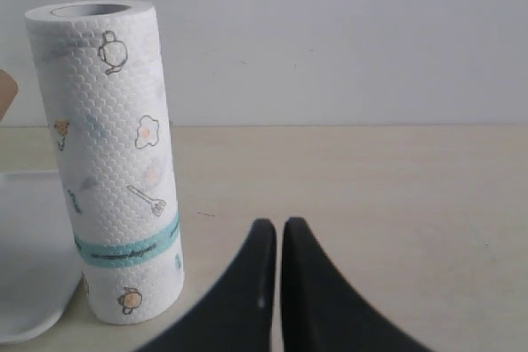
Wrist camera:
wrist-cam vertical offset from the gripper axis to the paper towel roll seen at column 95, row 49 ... Up 2.5 cm.
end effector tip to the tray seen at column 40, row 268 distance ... 39.3 cm.
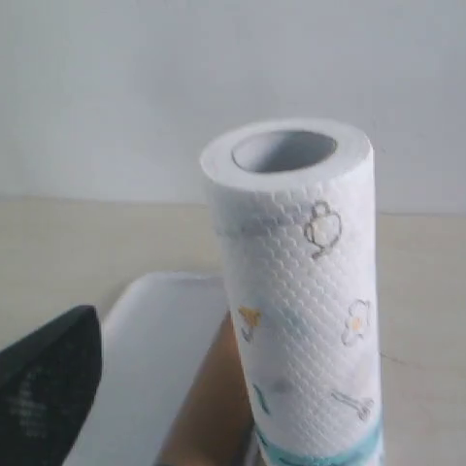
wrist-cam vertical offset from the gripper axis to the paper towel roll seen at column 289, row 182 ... Up 1.4 cm.
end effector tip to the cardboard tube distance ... 26.2 cm.
